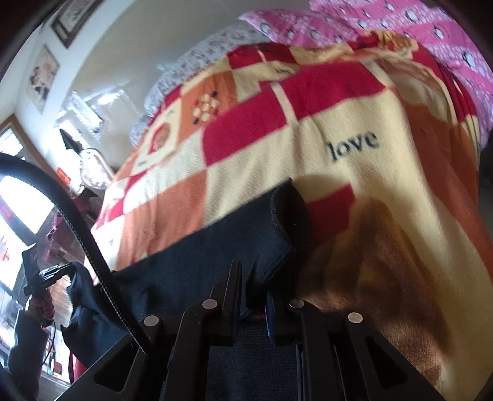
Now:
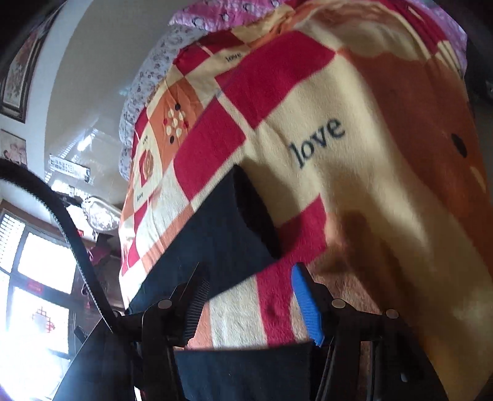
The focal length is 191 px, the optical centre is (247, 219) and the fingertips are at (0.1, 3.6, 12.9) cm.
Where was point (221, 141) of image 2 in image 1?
[262, 121]
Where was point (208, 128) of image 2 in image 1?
[254, 107]
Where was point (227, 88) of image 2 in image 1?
[284, 82]
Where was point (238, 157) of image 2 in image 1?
[274, 138]
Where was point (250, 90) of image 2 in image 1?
[306, 90]
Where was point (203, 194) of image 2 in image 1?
[224, 163]
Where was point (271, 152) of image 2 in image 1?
[309, 142]
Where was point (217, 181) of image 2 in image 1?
[244, 154]
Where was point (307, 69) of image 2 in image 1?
[360, 91]
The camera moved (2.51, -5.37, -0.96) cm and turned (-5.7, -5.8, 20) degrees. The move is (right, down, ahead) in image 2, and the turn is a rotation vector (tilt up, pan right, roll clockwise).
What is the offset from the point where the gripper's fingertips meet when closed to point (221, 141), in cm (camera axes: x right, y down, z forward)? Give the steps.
Same point in image 1: (262, 121)
Lens distortion: too large to triangulate
Estimated depth ≈ 21.7 cm
Right of the camera ≈ -3.2 cm
Down from the camera ≈ -9.5 cm
From the fingertips = (right, down, depth) - fingertips = (-3.2, -9.5, 21.7) - (0.1, 3.6, 12.9) = (-3.3, -13.1, 8.8) cm
Between the fingers? no
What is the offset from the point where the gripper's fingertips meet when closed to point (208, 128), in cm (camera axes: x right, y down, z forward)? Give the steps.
Same point in image 1: (254, 107)
Lens distortion: too large to triangulate
Estimated depth ≈ 22.6 cm
Right of the camera ≈ -5.1 cm
Down from the camera ≈ -11.9 cm
From the fingertips = (right, down, depth) - fingertips = (-5.1, -11.9, 22.6) - (0.1, 3.6, 12.9) = (-5.2, -15.5, 9.7) cm
Between the fingers? no
